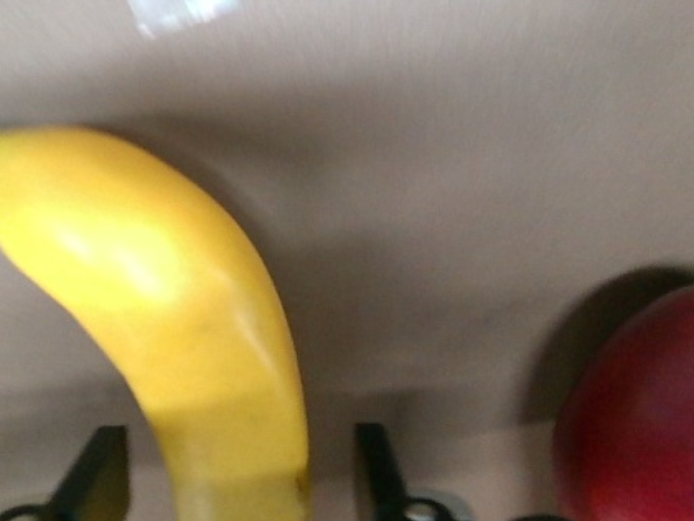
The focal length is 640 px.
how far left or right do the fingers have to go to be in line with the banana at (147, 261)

0.016 metres left

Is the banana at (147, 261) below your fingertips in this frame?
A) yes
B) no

B) no

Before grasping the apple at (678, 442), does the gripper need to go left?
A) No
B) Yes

A) No

